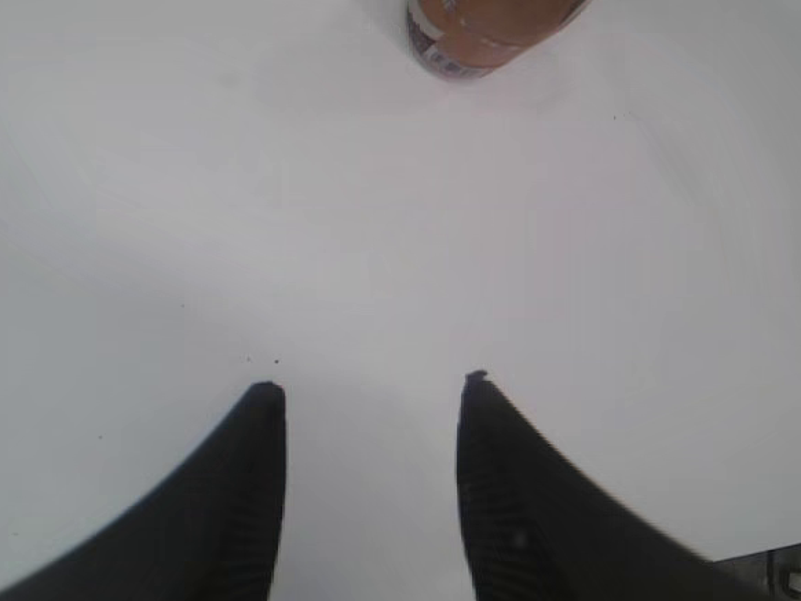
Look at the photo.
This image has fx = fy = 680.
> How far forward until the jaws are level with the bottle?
168mm.
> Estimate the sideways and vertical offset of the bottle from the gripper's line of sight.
Right: 43mm, up: 69mm.
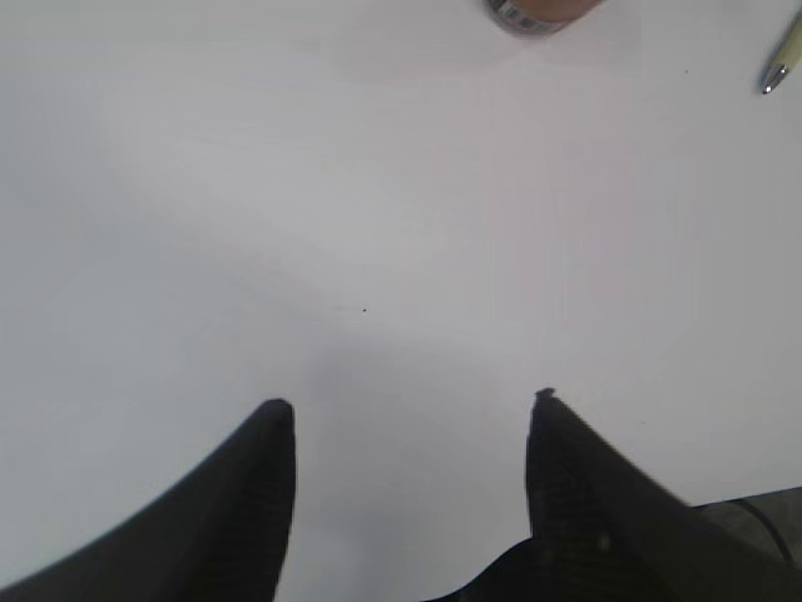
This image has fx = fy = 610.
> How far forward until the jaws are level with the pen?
253mm.
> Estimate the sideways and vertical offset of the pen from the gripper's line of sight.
Right: 201mm, up: 63mm.
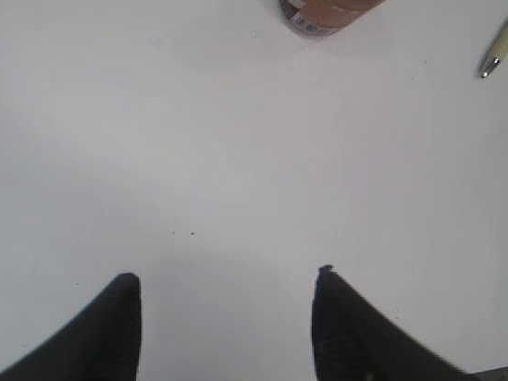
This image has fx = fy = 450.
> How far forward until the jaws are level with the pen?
259mm.
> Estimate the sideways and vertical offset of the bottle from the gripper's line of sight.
Right: 55mm, up: 74mm.
